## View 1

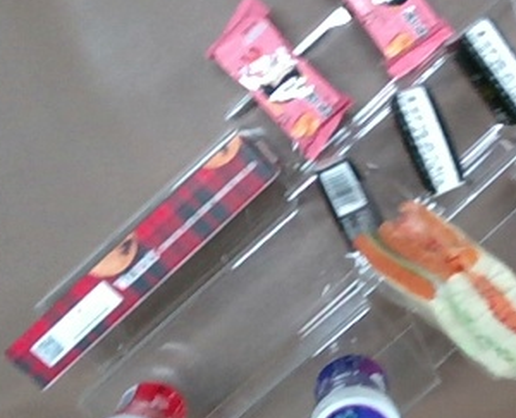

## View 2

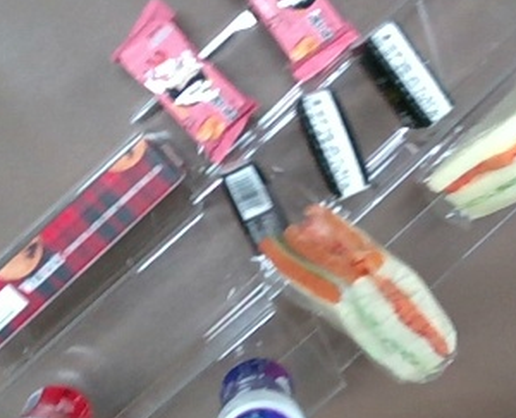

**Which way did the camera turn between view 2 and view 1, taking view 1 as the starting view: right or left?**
right

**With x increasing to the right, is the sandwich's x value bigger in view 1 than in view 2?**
yes

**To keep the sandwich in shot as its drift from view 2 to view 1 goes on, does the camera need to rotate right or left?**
right

